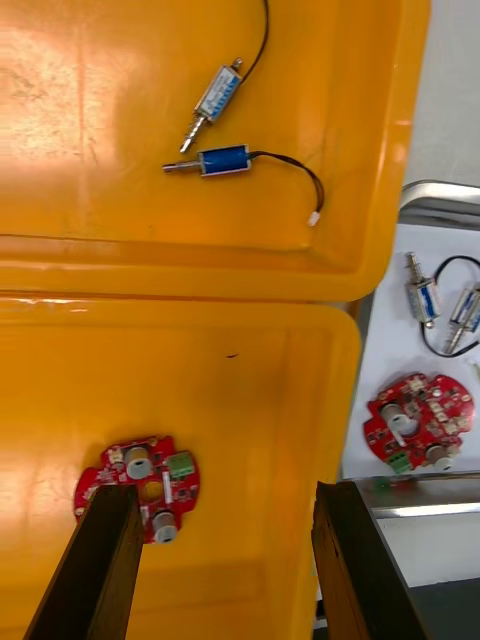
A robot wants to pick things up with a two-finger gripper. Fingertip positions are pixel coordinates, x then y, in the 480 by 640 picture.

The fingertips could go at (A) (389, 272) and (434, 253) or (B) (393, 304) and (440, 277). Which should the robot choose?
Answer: B

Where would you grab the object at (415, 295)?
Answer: [[394, 295], [439, 277]]

